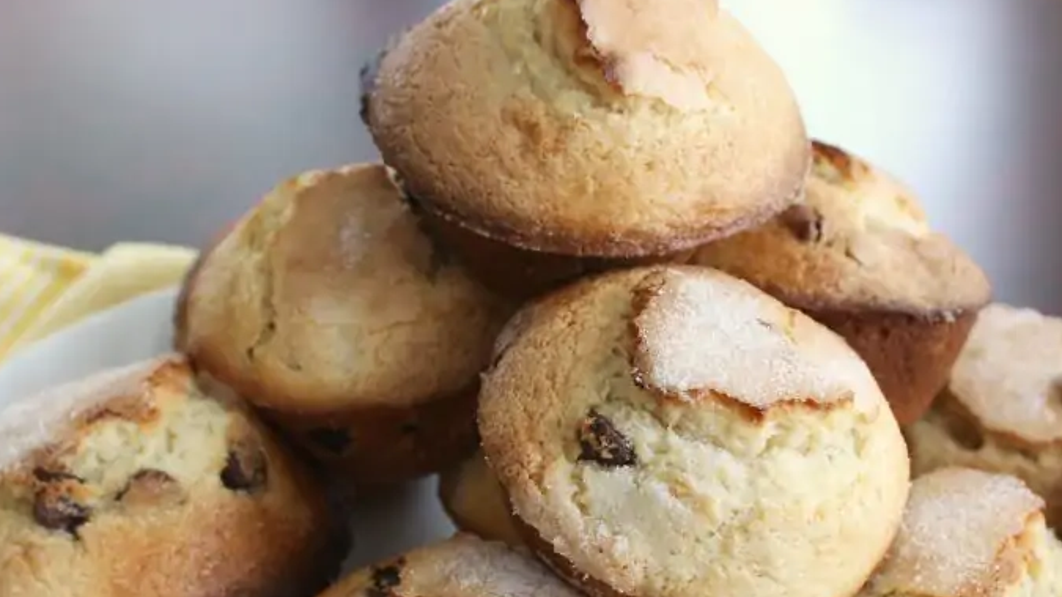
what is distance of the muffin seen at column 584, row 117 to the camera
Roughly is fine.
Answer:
35 cm
